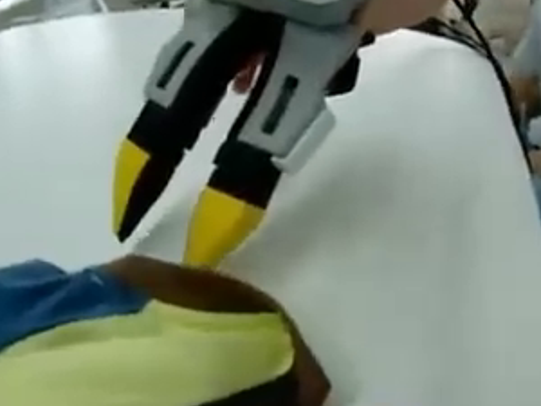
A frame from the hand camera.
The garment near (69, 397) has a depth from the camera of 9.1 cm.
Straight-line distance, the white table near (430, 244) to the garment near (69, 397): 17.9 cm.
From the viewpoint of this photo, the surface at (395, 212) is 20.8 cm away.
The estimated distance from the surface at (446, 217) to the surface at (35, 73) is 52.5 cm.
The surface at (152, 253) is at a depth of 18.7 cm.
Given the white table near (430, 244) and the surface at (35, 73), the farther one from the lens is the surface at (35, 73).
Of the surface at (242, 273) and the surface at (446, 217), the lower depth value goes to the surface at (242, 273).
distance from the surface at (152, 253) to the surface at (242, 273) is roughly 4.9 cm
